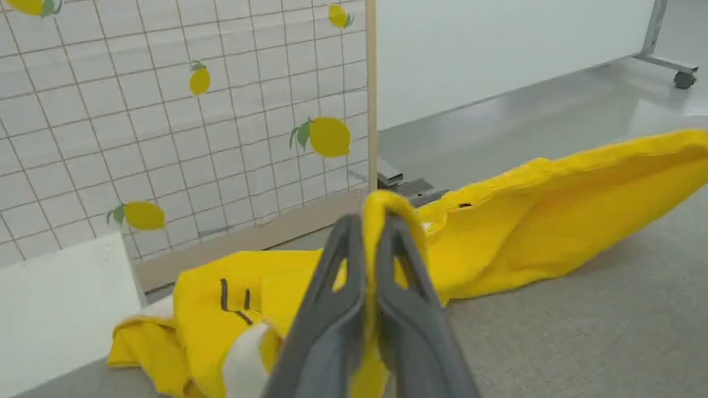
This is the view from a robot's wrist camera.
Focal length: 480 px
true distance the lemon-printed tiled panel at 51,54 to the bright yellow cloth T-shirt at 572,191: 610mm
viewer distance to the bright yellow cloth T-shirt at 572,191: 301mm
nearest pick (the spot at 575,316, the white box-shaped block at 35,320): the spot at 575,316
